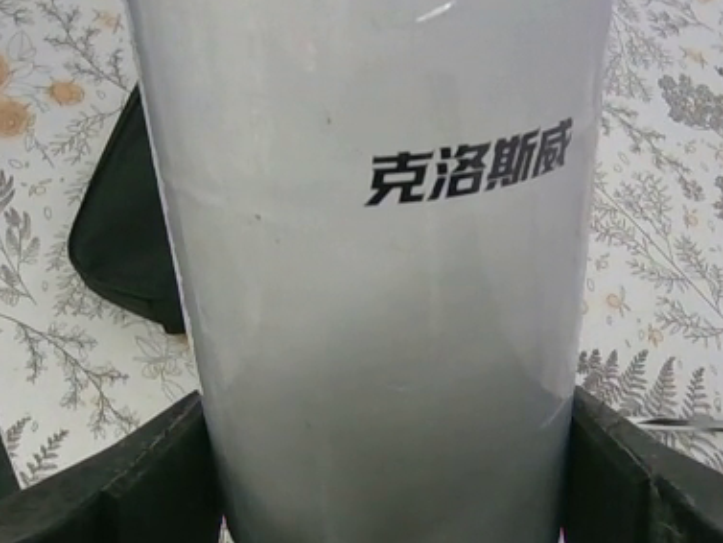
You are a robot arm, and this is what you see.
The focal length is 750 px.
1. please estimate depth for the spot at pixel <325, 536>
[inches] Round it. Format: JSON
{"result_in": 4}
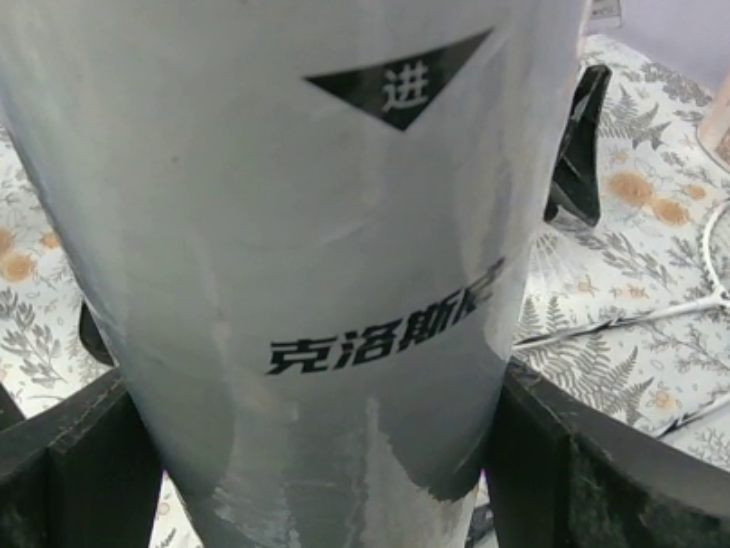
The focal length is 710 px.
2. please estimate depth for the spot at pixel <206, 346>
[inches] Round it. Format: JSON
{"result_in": 3}
